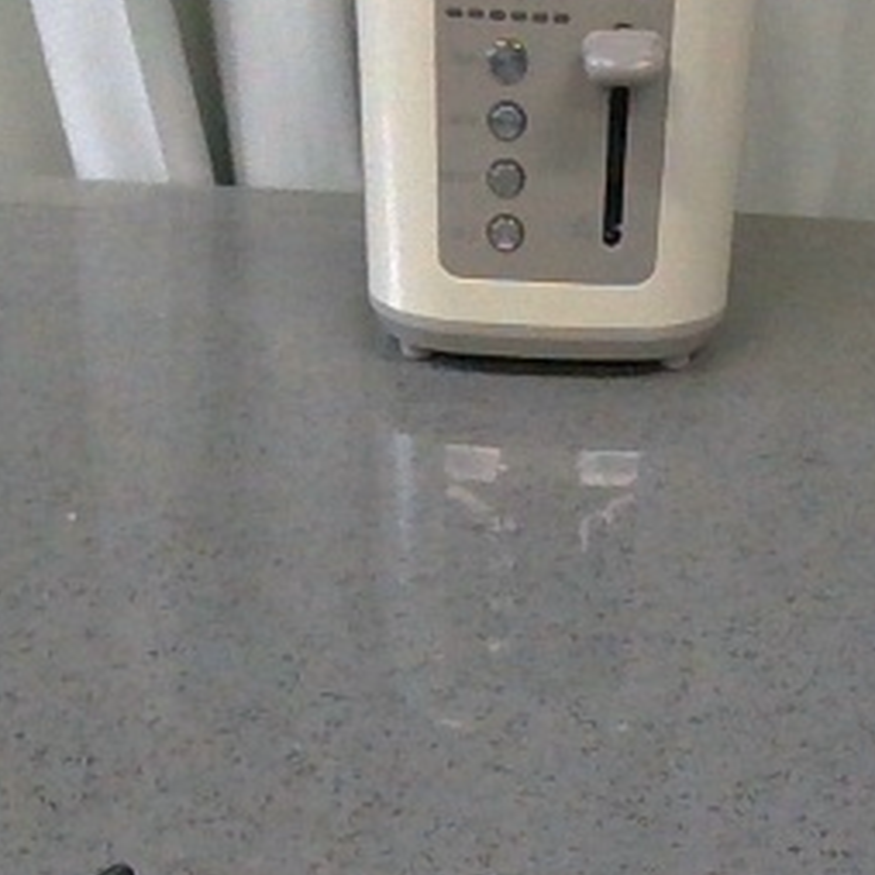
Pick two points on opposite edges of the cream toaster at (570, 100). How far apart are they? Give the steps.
Physical size ≈ 14.0 cm
Opposite edges: (362, 92), (741, 107)
Size in pixels = √((741 − 362)² + (107 − 92)²) = 379 px
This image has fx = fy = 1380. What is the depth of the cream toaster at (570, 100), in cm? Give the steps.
Depth = focal length × physical size / size in pixels = 1380 × 14.0 / 379 = 51.0 cm
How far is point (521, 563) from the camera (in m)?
0.433
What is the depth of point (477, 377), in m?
0.560
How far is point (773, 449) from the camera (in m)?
0.512
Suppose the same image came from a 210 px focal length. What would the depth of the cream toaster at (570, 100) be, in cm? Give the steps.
Depth = focal length × physical size / size in pixels = 210 × 14.0 / 379 = 7.8 cm
